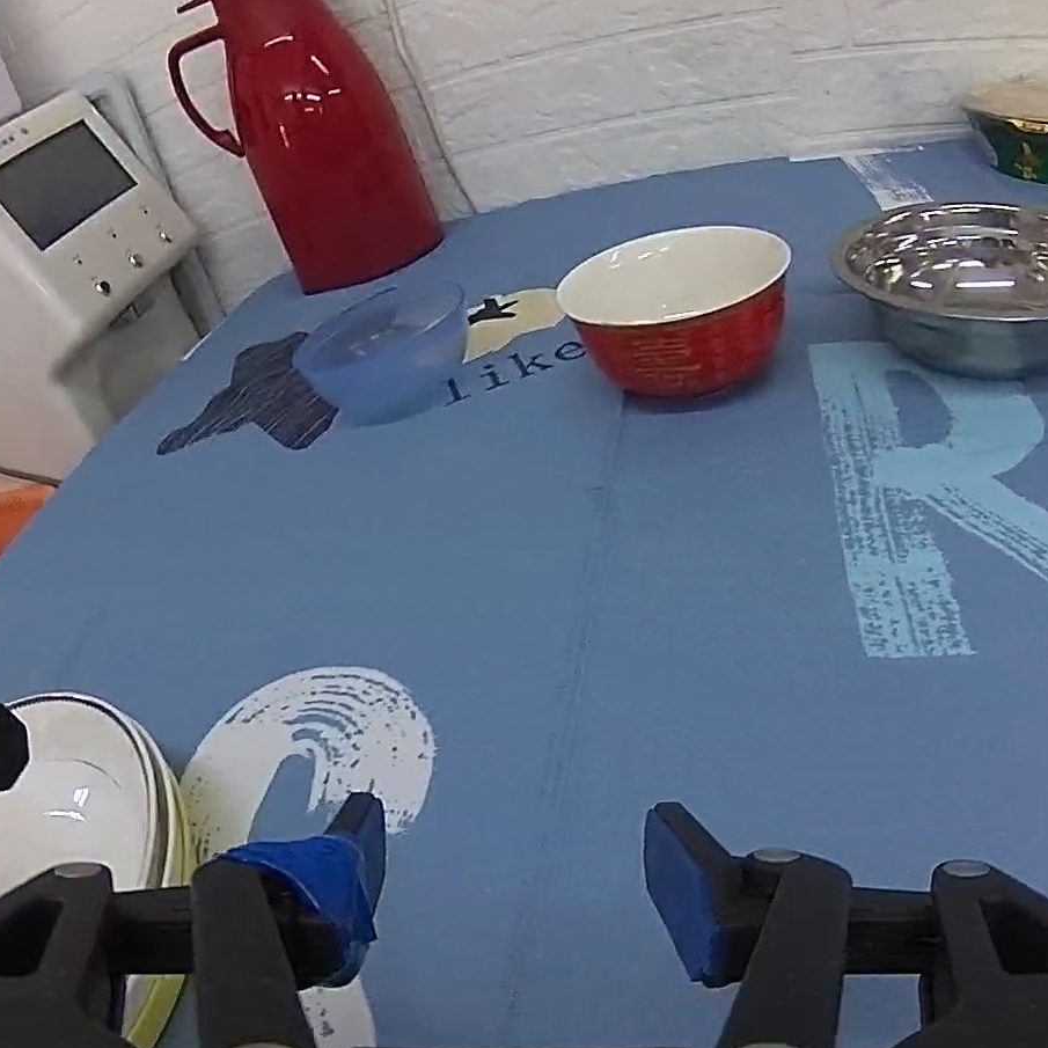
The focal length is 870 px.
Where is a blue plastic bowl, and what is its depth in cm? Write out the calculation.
Position in the image: (382, 359)
Edges: (311, 385), (467, 325)
Apparent size = √((467 - 311)² + (385 - 325)²) = 167 px
Real size ≈ 8.7 cm
Depth = focal length × real size / apparent size = 870 × 8.7 / 167 = 45.3 cm
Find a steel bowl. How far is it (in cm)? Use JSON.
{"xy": [980, 291], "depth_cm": 35.1}
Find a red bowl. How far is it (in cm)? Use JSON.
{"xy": [690, 316], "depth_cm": 32.2}
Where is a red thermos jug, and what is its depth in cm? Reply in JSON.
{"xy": [317, 134], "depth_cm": 61.1}
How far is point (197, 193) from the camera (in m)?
0.772
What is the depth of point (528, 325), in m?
0.493
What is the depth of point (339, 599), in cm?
34.7
